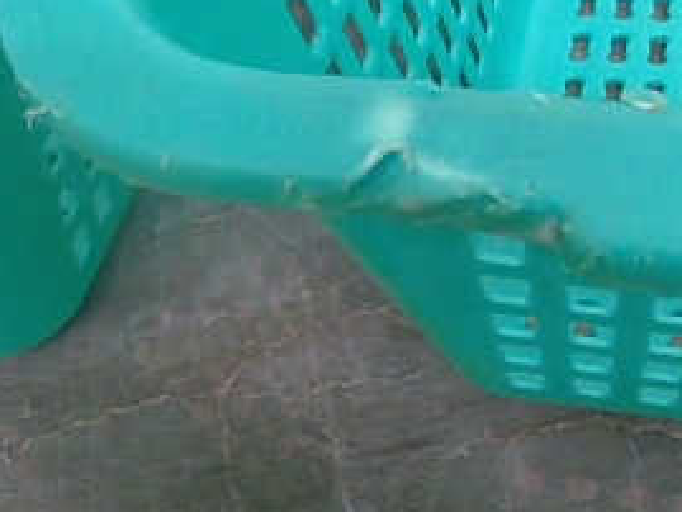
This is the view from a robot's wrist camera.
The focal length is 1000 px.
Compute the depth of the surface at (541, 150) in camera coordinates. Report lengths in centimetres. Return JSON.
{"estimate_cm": 7.6}
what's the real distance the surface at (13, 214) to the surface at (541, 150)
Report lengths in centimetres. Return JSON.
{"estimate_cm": 10.5}
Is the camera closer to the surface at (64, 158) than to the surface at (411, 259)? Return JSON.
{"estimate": false}
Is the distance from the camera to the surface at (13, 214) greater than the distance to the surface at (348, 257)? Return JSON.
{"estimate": false}
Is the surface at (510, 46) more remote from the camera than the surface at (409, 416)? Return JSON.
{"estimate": true}
